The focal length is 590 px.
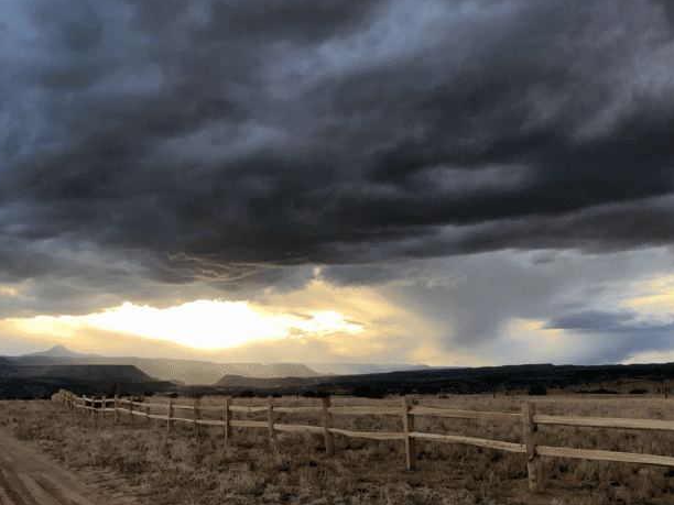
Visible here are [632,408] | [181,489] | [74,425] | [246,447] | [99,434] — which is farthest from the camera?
[632,408]

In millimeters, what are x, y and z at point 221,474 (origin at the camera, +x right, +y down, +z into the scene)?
(-2652, 5038, 13200)

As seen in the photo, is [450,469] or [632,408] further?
[632,408]

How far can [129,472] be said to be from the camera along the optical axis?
1406 centimetres

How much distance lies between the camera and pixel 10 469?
15175 millimetres

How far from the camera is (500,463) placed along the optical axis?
48.2ft

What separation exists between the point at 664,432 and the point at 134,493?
16921 mm

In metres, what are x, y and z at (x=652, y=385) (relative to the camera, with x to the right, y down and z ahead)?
(34.69, 14.93, 70.97)

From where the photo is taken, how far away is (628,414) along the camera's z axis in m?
30.9

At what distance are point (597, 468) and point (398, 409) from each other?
4373 mm

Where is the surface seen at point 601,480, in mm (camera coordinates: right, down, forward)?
(5217, 4587, 12690)

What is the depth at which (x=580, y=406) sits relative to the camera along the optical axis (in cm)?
3940

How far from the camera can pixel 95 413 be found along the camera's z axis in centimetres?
3526

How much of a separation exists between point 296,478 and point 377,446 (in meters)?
5.31

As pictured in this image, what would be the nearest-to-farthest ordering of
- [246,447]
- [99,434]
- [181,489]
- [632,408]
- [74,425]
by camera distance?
[181,489]
[246,447]
[99,434]
[74,425]
[632,408]

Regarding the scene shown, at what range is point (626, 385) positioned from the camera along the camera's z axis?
7370 cm

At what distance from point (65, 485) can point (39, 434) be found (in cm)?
1311

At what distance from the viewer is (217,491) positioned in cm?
1160

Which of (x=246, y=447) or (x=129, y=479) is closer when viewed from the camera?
(x=129, y=479)

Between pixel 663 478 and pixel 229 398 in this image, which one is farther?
pixel 229 398

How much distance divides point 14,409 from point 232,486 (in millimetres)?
40699

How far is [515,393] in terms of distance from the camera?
65049 millimetres

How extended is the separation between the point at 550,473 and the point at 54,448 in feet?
50.5
